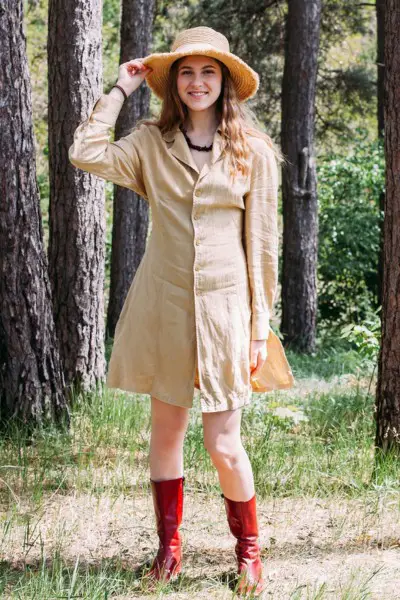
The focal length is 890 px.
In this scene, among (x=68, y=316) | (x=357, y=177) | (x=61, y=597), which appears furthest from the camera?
(x=357, y=177)

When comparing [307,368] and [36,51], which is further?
[36,51]

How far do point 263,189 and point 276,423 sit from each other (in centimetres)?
255

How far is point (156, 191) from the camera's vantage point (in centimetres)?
350

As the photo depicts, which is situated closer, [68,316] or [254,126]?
[254,126]

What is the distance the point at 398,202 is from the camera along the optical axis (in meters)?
4.54

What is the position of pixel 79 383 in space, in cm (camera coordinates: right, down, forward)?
(-83, 57, 611)

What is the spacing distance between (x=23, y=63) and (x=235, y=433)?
2761mm

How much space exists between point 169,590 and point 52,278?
308 centimetres

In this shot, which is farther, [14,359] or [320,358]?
[320,358]

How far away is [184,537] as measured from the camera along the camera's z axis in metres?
4.13

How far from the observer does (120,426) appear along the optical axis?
5.41m

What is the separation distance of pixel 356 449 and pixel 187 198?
223cm

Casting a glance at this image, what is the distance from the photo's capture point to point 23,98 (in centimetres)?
515

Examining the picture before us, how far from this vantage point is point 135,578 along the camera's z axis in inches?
143

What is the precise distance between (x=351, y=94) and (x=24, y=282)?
11.6 meters

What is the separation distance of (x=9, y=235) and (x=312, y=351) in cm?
751

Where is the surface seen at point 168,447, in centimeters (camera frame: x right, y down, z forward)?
(-13, 60, 363)

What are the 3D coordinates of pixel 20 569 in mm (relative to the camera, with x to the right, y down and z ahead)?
(-755, 1134, 3732)

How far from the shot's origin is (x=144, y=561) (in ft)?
12.6

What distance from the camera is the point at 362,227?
1365 cm

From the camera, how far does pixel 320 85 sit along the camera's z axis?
1555 cm

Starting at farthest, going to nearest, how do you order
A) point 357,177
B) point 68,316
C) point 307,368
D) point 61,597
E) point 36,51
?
point 36,51, point 357,177, point 307,368, point 68,316, point 61,597
